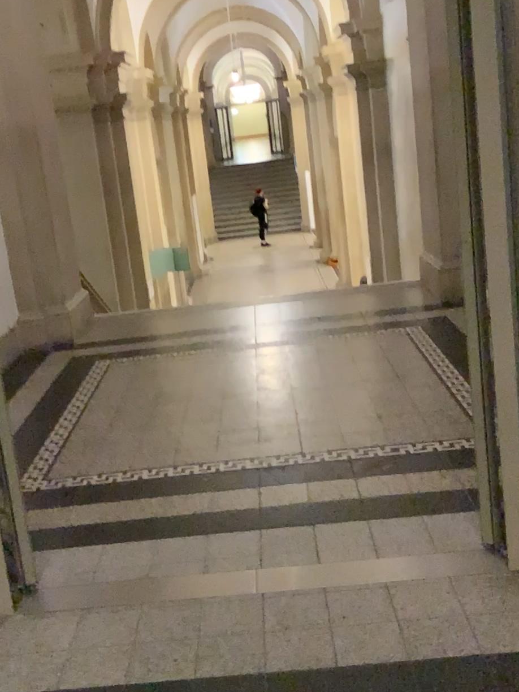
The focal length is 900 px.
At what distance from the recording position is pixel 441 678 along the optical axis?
8.10 feet

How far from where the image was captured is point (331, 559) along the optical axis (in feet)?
10.4

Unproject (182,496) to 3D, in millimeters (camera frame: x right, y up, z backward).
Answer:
(-324, -633, -3818)

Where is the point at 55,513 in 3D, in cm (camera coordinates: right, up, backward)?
(-83, -69, -369)

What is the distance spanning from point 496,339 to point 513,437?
1.05 ft

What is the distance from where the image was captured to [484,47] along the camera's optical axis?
260 cm

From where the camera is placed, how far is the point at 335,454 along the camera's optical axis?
161 inches

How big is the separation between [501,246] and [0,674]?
1991 millimetres

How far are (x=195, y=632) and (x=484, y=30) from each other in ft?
6.50

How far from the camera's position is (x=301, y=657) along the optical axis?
8.60 feet

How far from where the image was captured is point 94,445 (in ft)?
14.6

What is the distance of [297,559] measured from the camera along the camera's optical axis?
3192 mm

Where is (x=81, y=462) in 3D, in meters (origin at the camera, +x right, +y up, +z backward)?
(-0.84, -0.55, -4.23)

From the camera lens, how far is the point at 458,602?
2828 millimetres

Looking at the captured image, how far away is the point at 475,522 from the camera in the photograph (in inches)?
128
